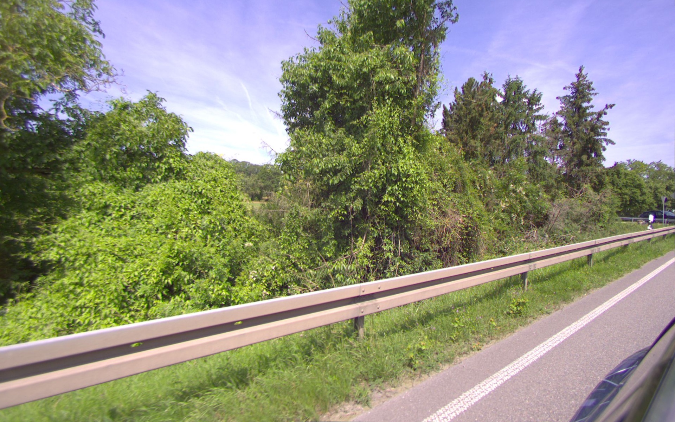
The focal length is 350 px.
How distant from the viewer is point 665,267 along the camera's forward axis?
29.7ft

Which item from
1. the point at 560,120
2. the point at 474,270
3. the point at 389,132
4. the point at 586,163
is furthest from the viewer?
the point at 560,120

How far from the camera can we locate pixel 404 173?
819 cm

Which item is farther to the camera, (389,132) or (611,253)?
(611,253)

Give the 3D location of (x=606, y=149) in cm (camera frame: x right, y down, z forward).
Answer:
(1947, -395, 2483)

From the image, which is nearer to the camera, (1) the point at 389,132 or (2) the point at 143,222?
(2) the point at 143,222

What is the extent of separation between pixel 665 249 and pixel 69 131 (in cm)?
1828

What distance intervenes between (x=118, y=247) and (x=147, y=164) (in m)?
2.16

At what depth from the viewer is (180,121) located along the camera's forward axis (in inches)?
303

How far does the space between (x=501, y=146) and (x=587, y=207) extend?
8.29 metres

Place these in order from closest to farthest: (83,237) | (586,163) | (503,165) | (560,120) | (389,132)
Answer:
(83,237), (389,132), (503,165), (586,163), (560,120)

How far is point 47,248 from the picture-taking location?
19.7 ft

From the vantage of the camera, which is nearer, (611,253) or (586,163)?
(611,253)

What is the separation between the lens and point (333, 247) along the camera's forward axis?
24.1 feet

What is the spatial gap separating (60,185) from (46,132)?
1.12 meters

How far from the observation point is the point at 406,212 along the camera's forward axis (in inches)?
347

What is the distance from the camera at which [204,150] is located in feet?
27.0

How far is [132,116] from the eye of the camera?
26.2ft

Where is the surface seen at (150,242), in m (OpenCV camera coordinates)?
(-3.39, 0.64, 6.50)

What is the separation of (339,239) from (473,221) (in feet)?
17.9

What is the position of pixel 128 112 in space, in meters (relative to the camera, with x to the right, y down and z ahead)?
(-4.70, -2.10, 8.04)

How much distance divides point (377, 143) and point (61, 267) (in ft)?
21.1

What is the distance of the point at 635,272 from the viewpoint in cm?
824
